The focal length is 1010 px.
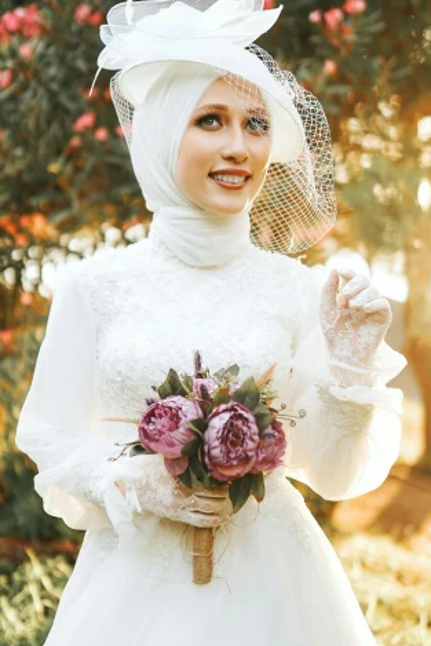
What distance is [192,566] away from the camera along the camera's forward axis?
2104 mm

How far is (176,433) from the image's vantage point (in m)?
1.86

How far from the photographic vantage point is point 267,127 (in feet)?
7.67

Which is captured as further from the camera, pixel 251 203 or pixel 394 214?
pixel 394 214

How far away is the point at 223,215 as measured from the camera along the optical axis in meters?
2.29

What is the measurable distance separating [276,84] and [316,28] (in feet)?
10.1

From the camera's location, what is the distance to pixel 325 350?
2235 millimetres

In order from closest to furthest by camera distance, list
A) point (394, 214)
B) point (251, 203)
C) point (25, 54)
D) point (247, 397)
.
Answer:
point (247, 397), point (251, 203), point (25, 54), point (394, 214)

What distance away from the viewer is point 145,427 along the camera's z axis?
1884mm

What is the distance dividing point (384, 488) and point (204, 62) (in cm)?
638

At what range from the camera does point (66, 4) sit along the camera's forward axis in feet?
16.3

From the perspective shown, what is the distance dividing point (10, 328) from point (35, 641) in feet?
8.19

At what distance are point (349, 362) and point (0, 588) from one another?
3.34 m

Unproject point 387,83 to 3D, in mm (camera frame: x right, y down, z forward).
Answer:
(881, -1229, 5246)

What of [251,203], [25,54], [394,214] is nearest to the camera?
[251,203]

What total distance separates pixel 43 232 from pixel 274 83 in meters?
3.52

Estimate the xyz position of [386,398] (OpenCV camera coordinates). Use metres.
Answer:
(0.34, 0.15, 2.05)

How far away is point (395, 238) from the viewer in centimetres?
653

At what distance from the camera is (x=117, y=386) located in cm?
222

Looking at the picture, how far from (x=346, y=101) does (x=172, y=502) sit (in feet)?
12.0

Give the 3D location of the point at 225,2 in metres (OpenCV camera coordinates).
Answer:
(0.02, -0.73, 2.29)

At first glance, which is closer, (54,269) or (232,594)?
(232,594)
